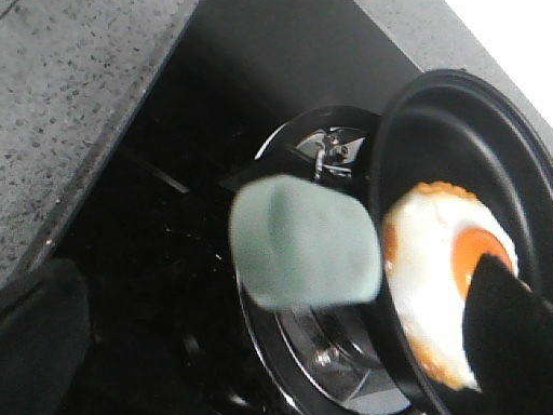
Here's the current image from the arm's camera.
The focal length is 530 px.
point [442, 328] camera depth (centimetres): 21.8
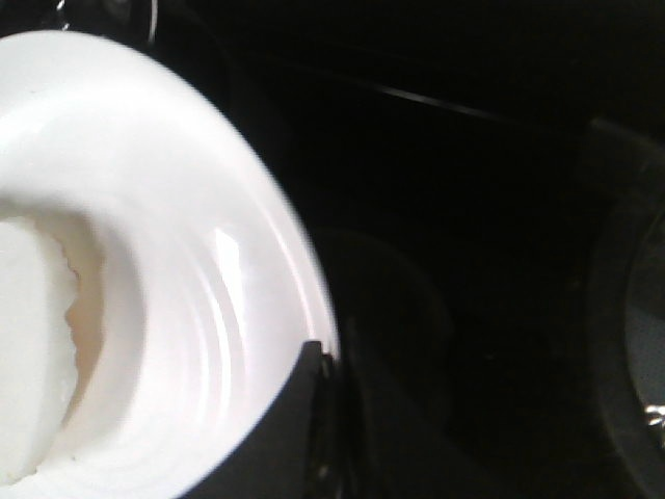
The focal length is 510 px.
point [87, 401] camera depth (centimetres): 14.5
